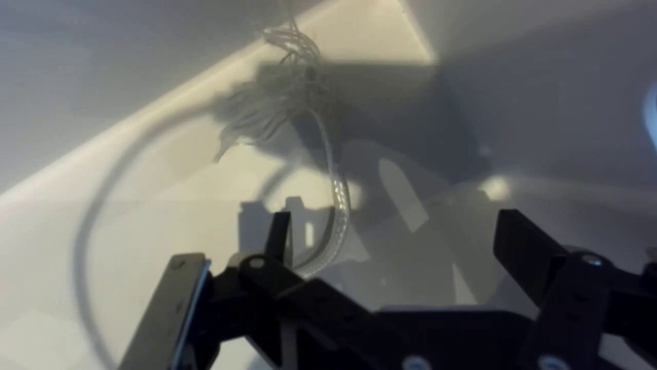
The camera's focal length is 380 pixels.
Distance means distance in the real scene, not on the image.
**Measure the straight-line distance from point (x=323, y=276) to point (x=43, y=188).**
Around 14.4 cm, point to point.

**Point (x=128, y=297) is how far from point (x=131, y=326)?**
Straight line: 1.5 cm.

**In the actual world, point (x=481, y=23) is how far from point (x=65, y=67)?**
My estimate is 15.8 cm.

